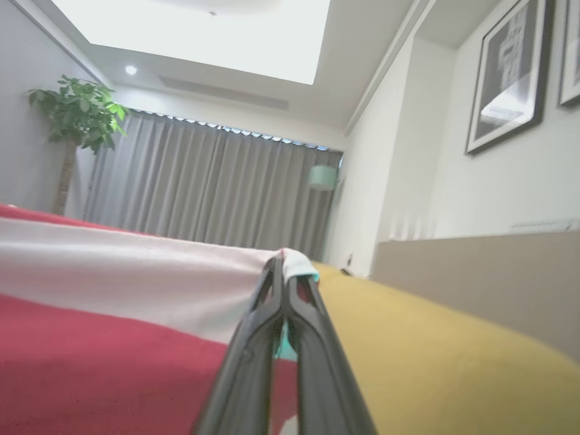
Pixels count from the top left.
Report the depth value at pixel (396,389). Around 0.46 meters.
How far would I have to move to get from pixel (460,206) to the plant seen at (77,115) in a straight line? My estimate is 3.18 meters.
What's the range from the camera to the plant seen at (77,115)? Around 2.73 meters.
